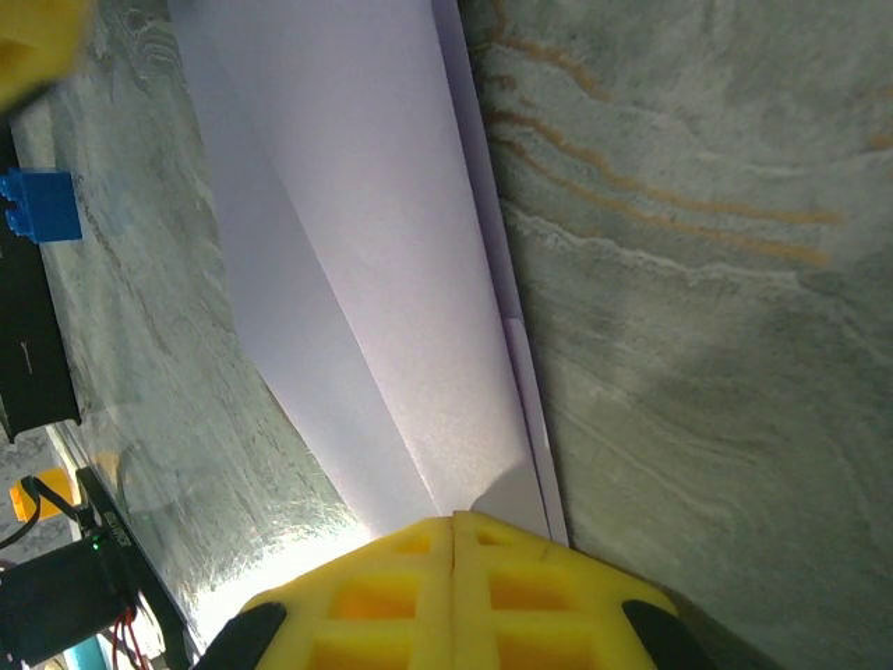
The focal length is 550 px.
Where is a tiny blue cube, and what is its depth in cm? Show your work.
Position in the image: (42, 215)
Edge pixels: (37, 172), (43, 242)
Size in pixels = sqrt((43 - 37)^2 + (242 - 172)^2) = 70 px
Real size ≈ 3.2 cm
Distance from the camera = focal length * real size / size in pixels = 550 * 3.2 / 70 = 25.1 cm
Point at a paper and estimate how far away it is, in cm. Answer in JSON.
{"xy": [377, 327], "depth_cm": 10.0}
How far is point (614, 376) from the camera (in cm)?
6.7
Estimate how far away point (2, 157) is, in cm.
34.7
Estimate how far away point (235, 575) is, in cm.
20.4
